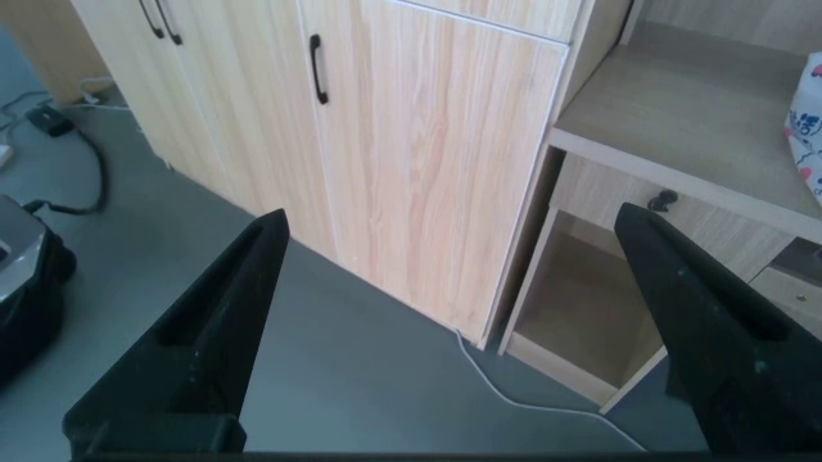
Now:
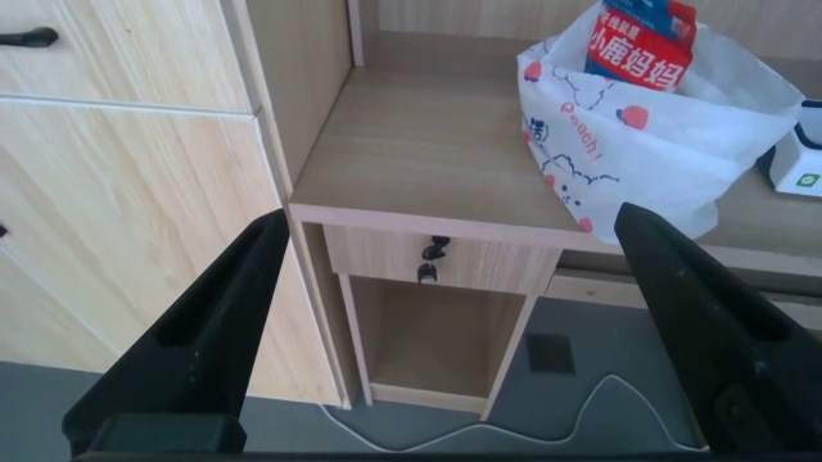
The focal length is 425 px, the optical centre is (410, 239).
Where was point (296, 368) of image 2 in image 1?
[463, 289]
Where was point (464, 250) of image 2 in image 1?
[687, 212]
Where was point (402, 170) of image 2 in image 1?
[652, 130]
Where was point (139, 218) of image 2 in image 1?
[424, 113]
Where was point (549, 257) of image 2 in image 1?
[775, 241]
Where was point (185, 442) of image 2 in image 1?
on the gripper
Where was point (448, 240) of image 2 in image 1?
[676, 198]
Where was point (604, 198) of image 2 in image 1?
out of view
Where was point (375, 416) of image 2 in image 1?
[502, 365]
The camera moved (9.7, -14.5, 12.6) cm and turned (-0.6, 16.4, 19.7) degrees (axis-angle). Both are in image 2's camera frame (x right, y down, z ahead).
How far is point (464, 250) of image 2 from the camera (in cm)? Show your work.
In image 1: (687, 212)
Lens distortion: small
Corrected for the turn = (687, 212) rotated by (0.6, -16.4, -19.7) degrees = (518, 149)
Parallax in y = 149 - 250 = -101 px
Pixels from centre = 149 - 239 = -90 px
Depth = (focal length * move down - pixels from centre * move ahead) / parallax = (425 * (-14.5) - (-90) * 12.6) / (-101) = (-6162.5 - (-1134)) / (-101) = -5028.5 / (-101) = 49.8 cm
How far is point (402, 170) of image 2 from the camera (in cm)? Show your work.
In image 1: (652, 130)
Lens distortion: small
Corrected for the turn = (652, 130) rotated by (0.6, -16.4, -19.7) degrees = (468, 87)
Parallax in y = 87 - 170 = -83 px
Pixels from centre = 87 - 239 = -152 px
Depth = (focal length * move down - pixels from centre * move ahead) / parallax = (425 * (-14.5) - (-152) * 12.6) / (-83) = (-6162.5 - (-1915.2)) / (-83) = -4247.3 / (-83) = 51.2 cm
